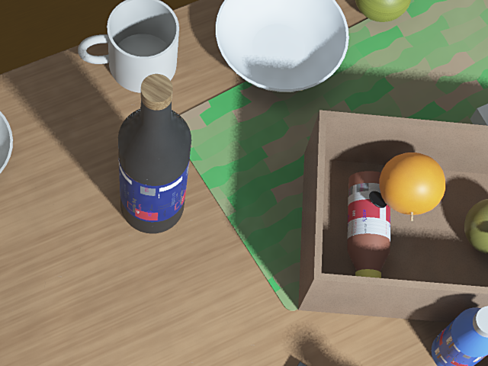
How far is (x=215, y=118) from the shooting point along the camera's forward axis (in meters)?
1.336

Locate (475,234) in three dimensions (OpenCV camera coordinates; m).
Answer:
(0.269, 0.060, 1.256)

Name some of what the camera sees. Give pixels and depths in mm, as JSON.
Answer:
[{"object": "coin", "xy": [377, 199], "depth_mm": 1249}, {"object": "mug", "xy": [137, 38], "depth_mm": 1367}]

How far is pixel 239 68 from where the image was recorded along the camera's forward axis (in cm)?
134.4

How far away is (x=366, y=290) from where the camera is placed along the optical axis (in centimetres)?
116.8

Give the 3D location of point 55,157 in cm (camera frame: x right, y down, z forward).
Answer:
(-22.7, -3.1, 130.0)

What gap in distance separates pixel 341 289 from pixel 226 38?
372 mm

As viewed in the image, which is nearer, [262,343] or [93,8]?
[262,343]

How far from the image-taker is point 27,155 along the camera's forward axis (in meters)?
1.297

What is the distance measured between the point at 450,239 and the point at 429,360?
150 millimetres

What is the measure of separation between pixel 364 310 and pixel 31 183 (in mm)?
419

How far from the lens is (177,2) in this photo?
88.10 inches

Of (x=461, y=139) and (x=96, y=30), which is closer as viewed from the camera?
(x=461, y=139)

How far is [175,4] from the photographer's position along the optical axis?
2.236 m

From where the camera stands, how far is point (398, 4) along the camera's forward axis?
136.1cm

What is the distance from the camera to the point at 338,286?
3.803 ft

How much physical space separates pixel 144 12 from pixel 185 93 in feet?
0.366

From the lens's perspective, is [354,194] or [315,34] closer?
[354,194]
